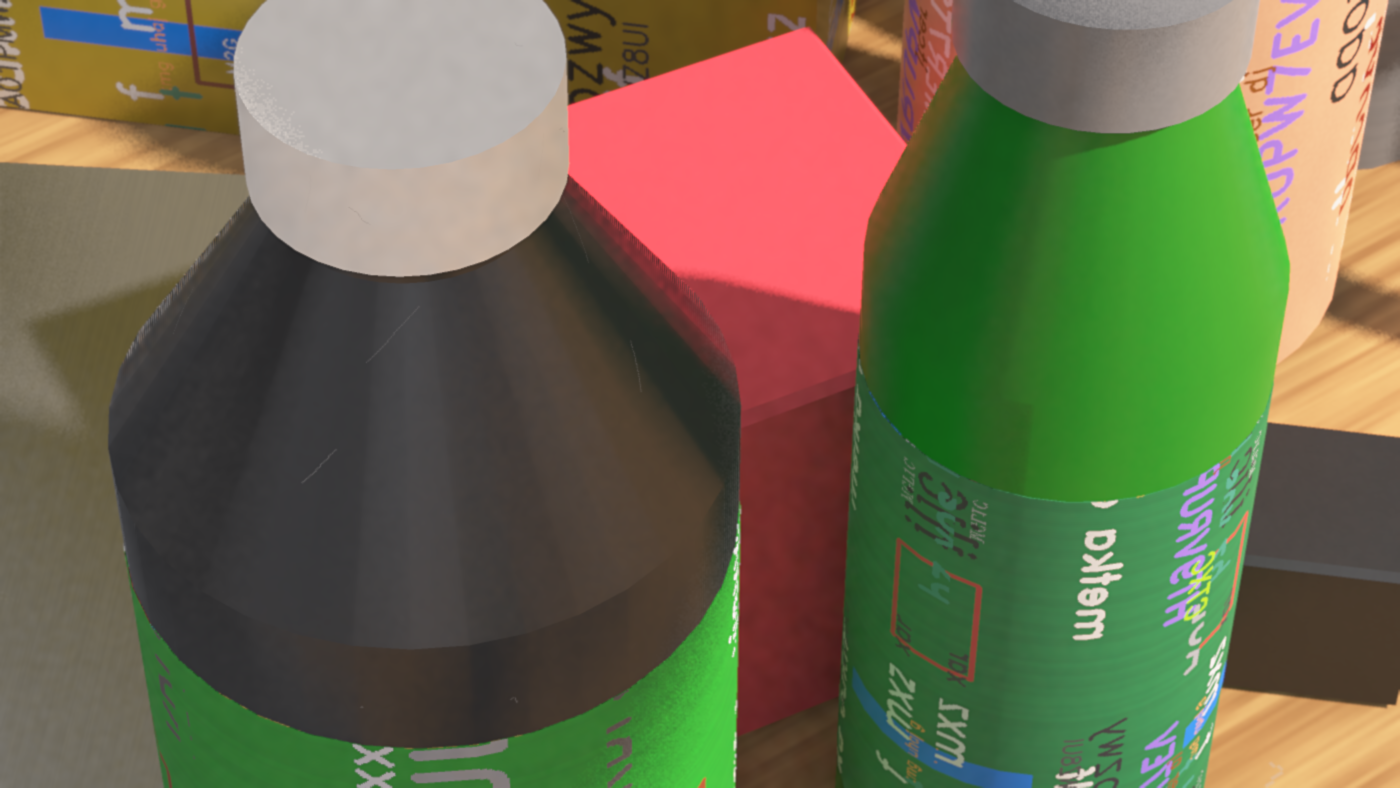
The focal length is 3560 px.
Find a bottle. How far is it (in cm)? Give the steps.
Location: (428, 439)
Edge pixels: (112, 394), (739, 394)
Size in the image = 739 - 112 = 627 px
True size ≈ 6.2 cm
Depth = focal length × true size / size in the image = 3560 × 6.2 / 627 = 35.2 cm
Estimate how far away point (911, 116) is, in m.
0.485
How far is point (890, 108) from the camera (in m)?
0.543
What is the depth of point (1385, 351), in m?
0.507
